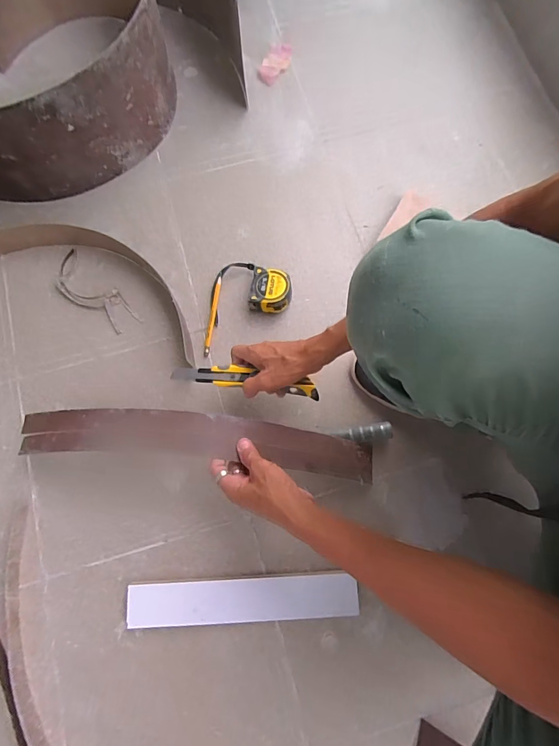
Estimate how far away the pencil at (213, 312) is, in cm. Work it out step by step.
Edge pixels: (219, 276), (206, 357)
Real size parallel to the image plane ≈ 13.4 cm
Apparent size = √((219 - 206)² + (357 - 276)²) = 82 px
Focal length ≈ 390 px
Distance from the camera = focal length × real size / apparent size = 390 × 13.4 / 82 = 63.7 cm
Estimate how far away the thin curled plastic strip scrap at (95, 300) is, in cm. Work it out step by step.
Edge pixels: (68, 250), (140, 322)
Real size parallel to the image plane ≈ 17.0 cm
Apparent size = √((140 - 68)² + (322 - 250)²) = 102 px
Distance from the camera = focal length × real size / apparent size = 390 × 17.0 / 102 = 65.0 cm
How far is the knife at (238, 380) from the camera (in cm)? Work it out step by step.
Edge pixels: (175, 369), (317, 389)
Real size parallel to the image plane ≈ 19.9 cm
Apparent size = √((317 - 175)² + (389 - 369)²) = 143 px
Distance from the camera = focal length × real size / apparent size = 390 × 19.9 / 143 = 54.3 cm
